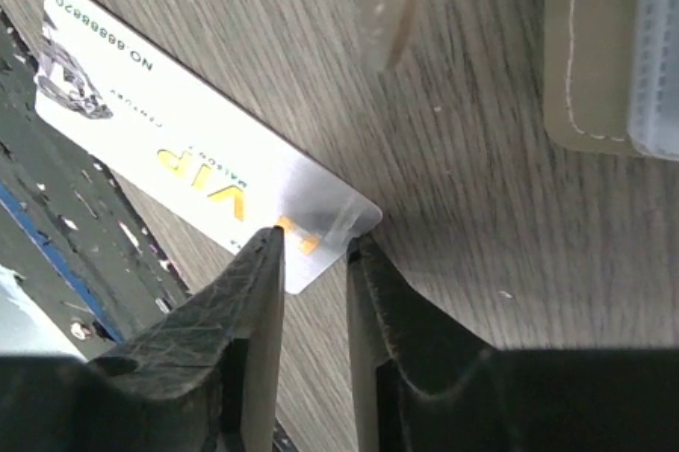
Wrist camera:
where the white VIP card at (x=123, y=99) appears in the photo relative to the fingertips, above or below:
above
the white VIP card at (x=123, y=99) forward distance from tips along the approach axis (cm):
2.7
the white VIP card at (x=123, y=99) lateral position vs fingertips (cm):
left 4.4
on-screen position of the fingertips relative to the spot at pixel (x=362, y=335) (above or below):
above
